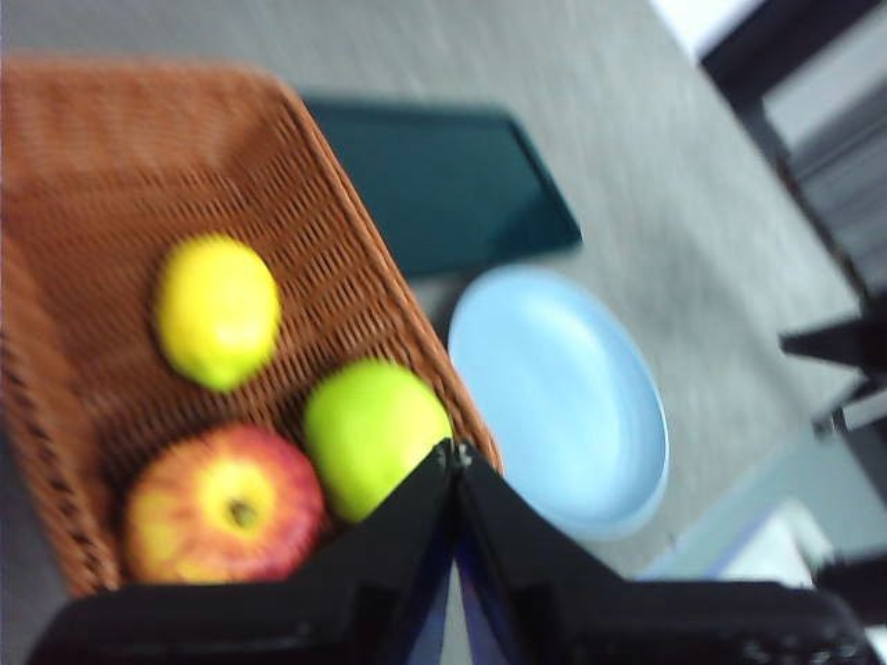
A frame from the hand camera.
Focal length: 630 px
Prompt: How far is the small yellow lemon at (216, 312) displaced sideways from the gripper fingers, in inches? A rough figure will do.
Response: left: 4

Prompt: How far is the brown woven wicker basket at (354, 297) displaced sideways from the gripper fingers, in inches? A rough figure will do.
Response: left: 2

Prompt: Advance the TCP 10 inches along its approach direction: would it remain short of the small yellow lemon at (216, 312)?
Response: No

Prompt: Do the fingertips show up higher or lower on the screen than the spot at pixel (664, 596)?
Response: Higher

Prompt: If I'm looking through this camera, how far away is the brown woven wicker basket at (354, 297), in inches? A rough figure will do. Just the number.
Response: 14

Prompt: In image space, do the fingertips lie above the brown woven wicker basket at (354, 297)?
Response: No

